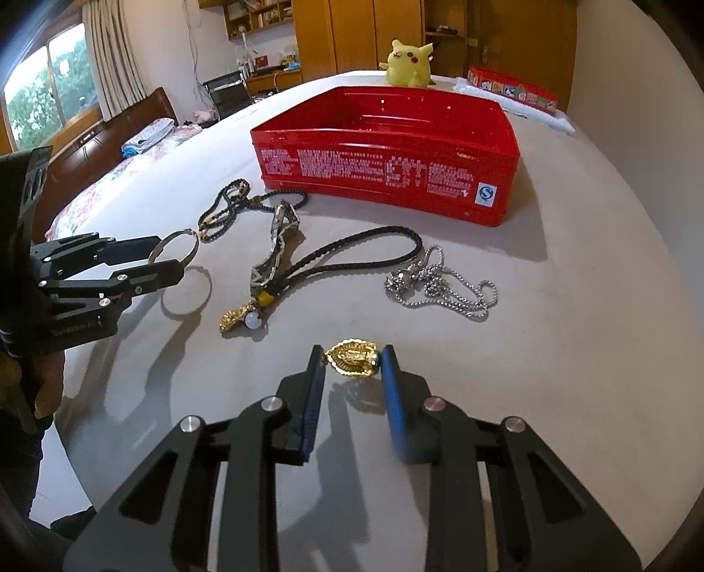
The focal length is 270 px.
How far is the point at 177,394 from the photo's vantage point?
13.2cm

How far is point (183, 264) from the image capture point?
0.547ft

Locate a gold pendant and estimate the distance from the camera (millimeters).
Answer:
[352,356], 123 millimeters

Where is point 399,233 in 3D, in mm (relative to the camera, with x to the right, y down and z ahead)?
(36, -42, 203)

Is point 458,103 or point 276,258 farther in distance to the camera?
point 458,103

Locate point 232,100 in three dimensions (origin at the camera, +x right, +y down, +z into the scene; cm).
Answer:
(-109.5, -171.8, 183.8)

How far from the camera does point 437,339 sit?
0.15 metres

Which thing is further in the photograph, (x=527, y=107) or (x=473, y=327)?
(x=527, y=107)

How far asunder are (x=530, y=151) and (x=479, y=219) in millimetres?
263

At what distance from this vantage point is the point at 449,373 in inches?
5.26

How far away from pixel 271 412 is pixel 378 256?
13.8cm

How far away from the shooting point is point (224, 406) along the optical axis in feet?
0.42

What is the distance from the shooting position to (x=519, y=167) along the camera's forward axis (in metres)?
0.28

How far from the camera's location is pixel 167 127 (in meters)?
1.57

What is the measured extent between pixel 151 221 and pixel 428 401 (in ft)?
1.15

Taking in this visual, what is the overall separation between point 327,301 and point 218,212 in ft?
0.52

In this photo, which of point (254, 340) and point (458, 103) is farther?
point (458, 103)

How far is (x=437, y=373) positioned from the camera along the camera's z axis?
0.13 metres

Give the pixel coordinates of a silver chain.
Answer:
(440, 286)
